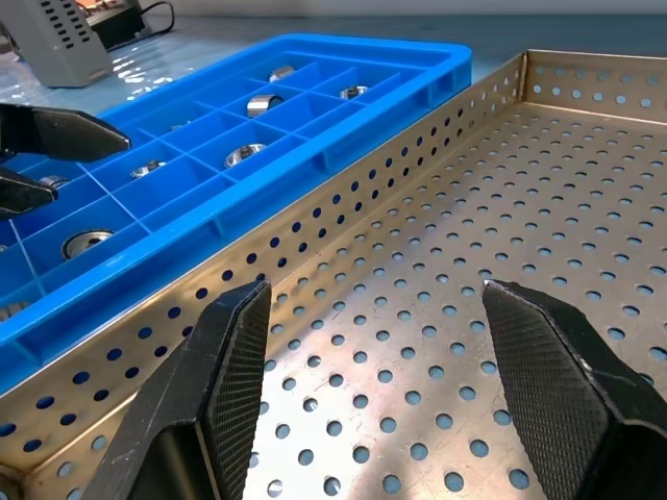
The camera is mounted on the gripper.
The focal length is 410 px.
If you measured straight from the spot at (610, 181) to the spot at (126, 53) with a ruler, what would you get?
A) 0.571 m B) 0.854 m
B) 0.854 m
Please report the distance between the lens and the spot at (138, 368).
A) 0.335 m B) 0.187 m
B) 0.187 m
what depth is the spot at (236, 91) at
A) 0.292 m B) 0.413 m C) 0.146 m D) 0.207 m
B) 0.413 m
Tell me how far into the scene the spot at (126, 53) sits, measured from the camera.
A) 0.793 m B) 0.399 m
A) 0.793 m
